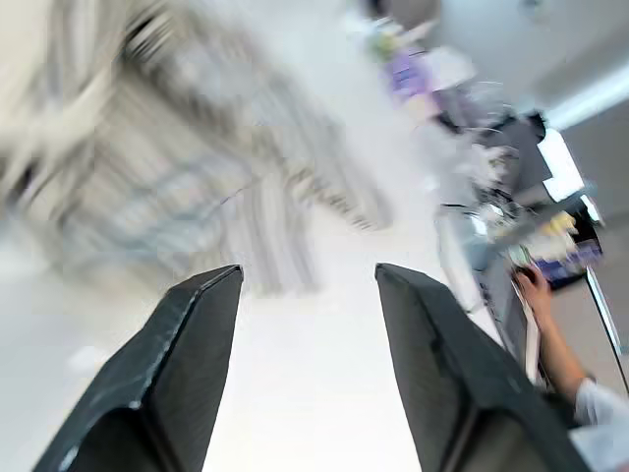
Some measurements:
Along the depth axis, the T-shirt at x=198, y=167 lies beyond the spot at x=205, y=289 by one hundred twenty-eight millimetres.
Seen from the camera, the spot at x=104, y=194 lies at a depth of one hundred fifty-three millimetres.
From where the picture was taken, the spot at x=386, y=310 is about ninety-six millimetres away.
The spot at x=158, y=188 appears at a camera distance of one hundred seventy-six millimetres.
Between the spot at x=518, y=447 and the spot at x=209, y=264, the one more in the foreground is the spot at x=518, y=447.
The 3D distance between the spot at x=386, y=310 and the T-shirt at x=198, y=167 comes to one hundred sixty-six millimetres.
The camera is separated from the spot at x=146, y=132 by one hundred eighty-four millimetres.
